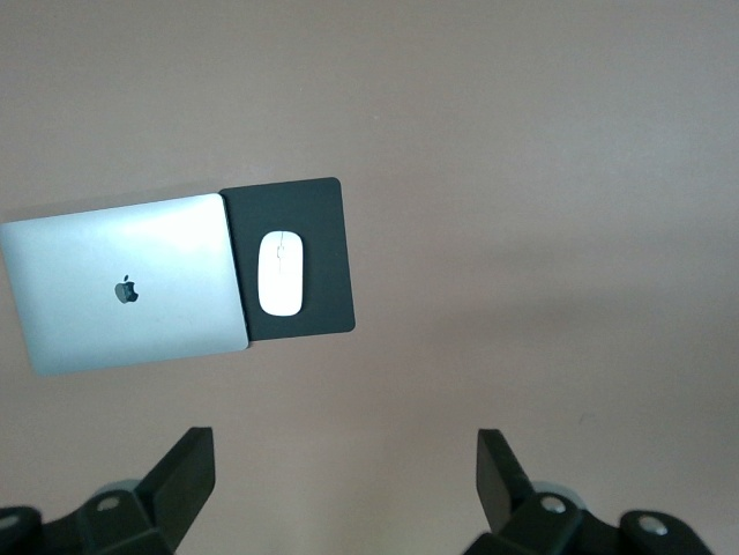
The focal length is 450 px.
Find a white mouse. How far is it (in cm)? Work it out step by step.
Pixel: (281, 249)
Edges: (279, 315), (281, 231)
Size in the image = sqrt((281 - 279)^2 + (315 - 231)^2) = 84 px
Real size ≈ 11.0 cm
Depth = focal length * real size / size in the image = 450 * 11.0 / 84 = 58.9 cm
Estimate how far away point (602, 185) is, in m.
0.589
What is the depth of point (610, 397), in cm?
63.1
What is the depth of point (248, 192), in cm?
58.4
